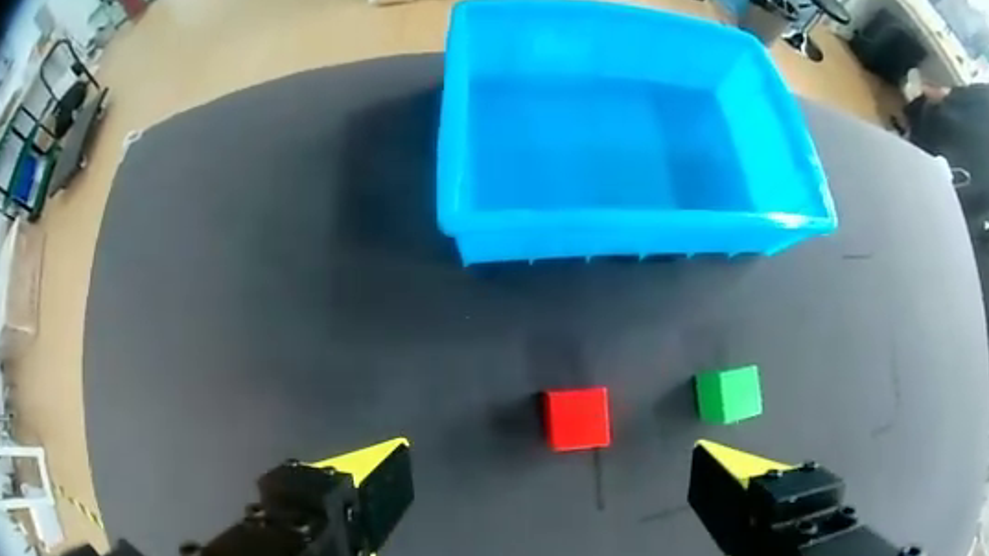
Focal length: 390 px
- Within the camera frame, is the blue plastic box seen at (608, 129) situated up or down from the green cube seen at (726, 393)?
= up
- quick one: in the image, would the small red cube seen at (579, 415) go down or up to get to the blue plastic box seen at (608, 129)?
= up
- Based on the image, is the small red cube seen at (579, 415) less than 0.05 m across?
= Yes.
- Which horizontal direction must the green cube seen at (726, 393) itself travel to be centred in the picture?
= left
